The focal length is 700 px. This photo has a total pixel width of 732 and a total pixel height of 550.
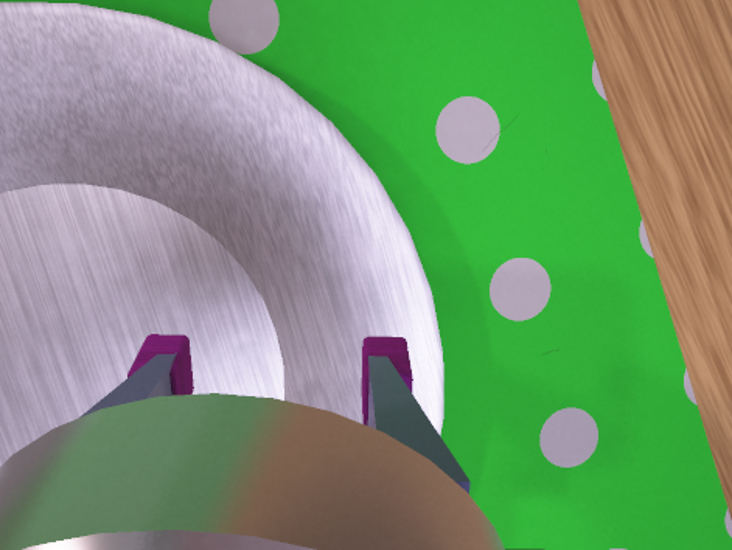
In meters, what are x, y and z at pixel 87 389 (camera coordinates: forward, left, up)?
(0.209, 0.085, -0.035)

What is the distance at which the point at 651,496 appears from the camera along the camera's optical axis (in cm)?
25.1

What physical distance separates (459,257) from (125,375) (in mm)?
112

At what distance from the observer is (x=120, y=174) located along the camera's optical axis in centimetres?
20.3

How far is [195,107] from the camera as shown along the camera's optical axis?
19.7 centimetres

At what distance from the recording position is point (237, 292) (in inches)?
8.44

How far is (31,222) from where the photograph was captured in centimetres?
20.1

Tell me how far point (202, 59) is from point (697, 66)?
16.2 centimetres

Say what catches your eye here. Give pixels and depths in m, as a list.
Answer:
- plate (76,247): 0.204 m

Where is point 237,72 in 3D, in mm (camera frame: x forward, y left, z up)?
(194, 36, 56)

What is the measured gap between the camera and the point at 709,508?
0.840 feet

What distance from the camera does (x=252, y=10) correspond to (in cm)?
21.1

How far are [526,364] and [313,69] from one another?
0.389 feet

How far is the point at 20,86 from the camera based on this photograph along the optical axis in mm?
189
